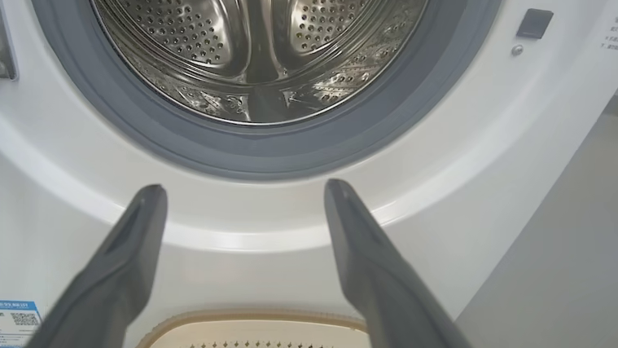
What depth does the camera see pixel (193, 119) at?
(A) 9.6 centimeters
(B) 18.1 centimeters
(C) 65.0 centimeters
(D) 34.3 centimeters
D
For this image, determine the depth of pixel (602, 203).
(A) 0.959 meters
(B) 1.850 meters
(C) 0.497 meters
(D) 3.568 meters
A
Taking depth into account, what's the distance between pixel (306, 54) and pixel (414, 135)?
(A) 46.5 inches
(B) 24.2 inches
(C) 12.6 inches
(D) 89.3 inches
C
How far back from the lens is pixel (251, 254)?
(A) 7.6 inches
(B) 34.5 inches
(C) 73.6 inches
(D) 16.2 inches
D
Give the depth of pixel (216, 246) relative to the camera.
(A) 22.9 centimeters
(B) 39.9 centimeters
B
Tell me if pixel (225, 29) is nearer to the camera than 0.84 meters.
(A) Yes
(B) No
A
